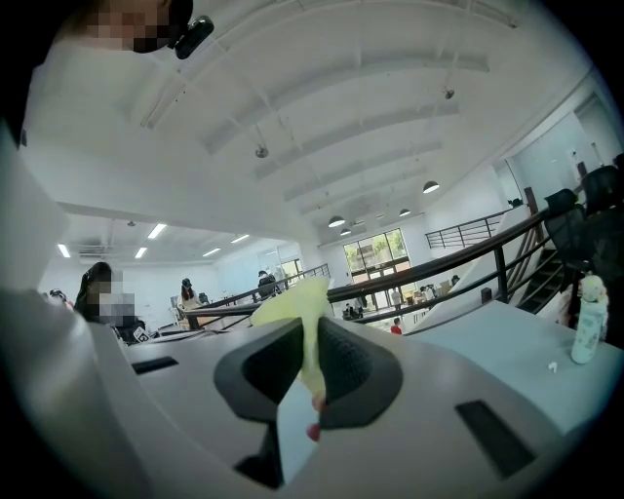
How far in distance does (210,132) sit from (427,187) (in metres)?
5.47

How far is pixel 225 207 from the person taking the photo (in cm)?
242.2

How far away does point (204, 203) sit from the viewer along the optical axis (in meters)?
1.96

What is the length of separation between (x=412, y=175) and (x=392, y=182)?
891 millimetres

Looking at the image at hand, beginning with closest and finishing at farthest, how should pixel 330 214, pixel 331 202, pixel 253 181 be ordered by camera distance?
pixel 253 181 < pixel 331 202 < pixel 330 214

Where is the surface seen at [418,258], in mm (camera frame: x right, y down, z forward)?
(5153, 801, 5971)

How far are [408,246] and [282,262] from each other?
5749 millimetres

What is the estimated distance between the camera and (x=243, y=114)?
1.82 metres

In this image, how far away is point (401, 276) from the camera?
77.5cm

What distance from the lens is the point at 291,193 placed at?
4867 mm

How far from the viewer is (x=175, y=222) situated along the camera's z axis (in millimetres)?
1506

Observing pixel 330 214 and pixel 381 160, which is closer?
pixel 381 160

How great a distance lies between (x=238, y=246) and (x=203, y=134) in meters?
4.21

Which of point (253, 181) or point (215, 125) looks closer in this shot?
point (215, 125)

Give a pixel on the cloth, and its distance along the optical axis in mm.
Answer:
[306,321], 99 mm

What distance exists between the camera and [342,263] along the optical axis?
22.962 feet

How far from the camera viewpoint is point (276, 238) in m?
4.33

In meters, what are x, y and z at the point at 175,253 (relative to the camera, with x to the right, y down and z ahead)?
(-4.800, 0.426, 4.065)
